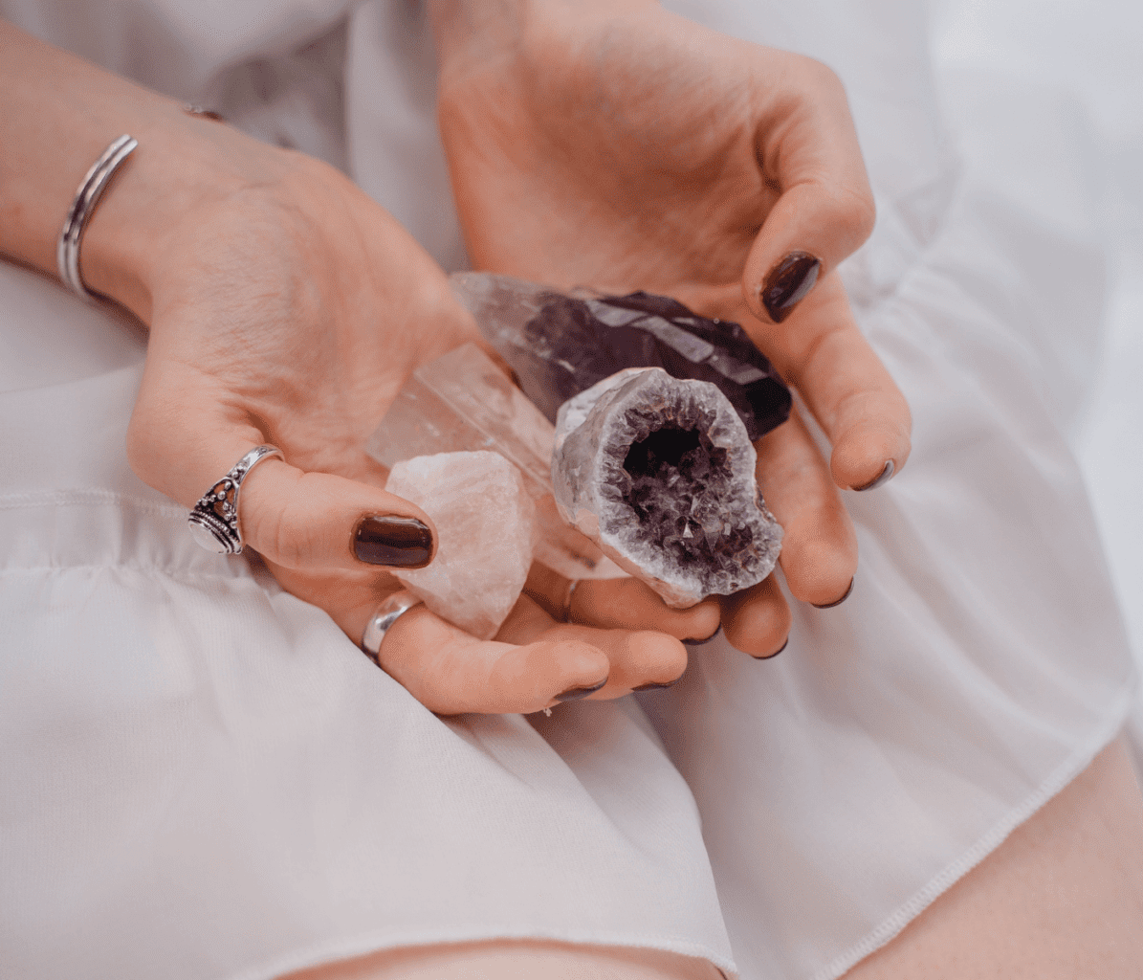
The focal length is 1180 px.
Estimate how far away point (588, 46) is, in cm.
28.2
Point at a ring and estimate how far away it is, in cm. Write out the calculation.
Pixel: (226, 505)
Opposite edges: (204, 546), (258, 446)
Apparent size = sqrt((258 - 204)**2 + (546 - 446)**2) = 114 px
Real size ~ 2.1 cm
Distance = focal length * real size / apparent size = 1180 * 2.1 / 114 = 21.7 cm
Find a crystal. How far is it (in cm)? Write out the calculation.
Pixel: (617, 344)
Opposite edges: (452, 291), (789, 391)
Apparent size = sqrt((789 - 452)**2 + (391 - 291)**2) = 352 px
Real size ~ 7.8 cm
Distance = focal length * real size / apparent size = 1180 * 7.8 / 352 = 26.1 cm
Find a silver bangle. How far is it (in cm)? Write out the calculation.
Pixel: (85, 212)
Opposite edges: (63, 281), (124, 133)
Apparent size = sqrt((124 - 63)**2 + (281 - 133)**2) = 160 px
Real size ~ 3.7 cm
Distance = focal length * real size / apparent size = 1180 * 3.7 / 160 = 27.3 cm
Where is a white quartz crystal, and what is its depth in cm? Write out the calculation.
Pixel: (494, 426)
Opposite edges: (414, 373), (622, 574)
Apparent size = sqrt((622 - 414)**2 + (574 - 373)**2) = 289 px
Real size ~ 6.6 cm
Distance = focal length * real size / apparent size = 1180 * 6.6 / 289 = 26.9 cm
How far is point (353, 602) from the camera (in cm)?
25.1
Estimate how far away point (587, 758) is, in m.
0.25
